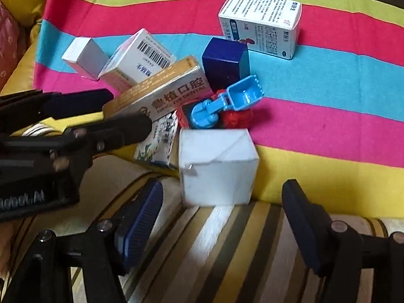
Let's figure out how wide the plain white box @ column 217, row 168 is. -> 43 mm.
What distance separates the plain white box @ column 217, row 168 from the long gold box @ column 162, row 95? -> 64 mm.
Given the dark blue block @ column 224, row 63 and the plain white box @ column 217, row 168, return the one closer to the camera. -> The plain white box.
